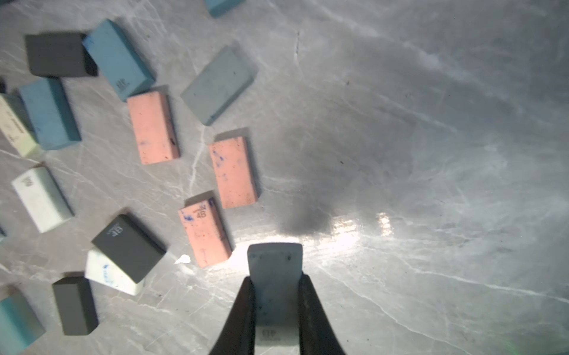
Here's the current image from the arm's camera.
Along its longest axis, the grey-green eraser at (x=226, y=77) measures 1.8 in.
